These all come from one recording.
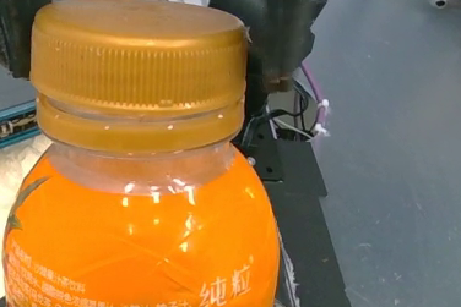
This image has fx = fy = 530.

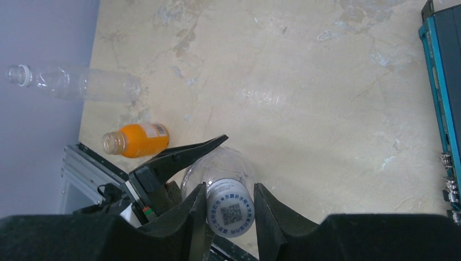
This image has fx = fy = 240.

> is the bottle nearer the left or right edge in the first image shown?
Left
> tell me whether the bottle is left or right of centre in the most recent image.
Left
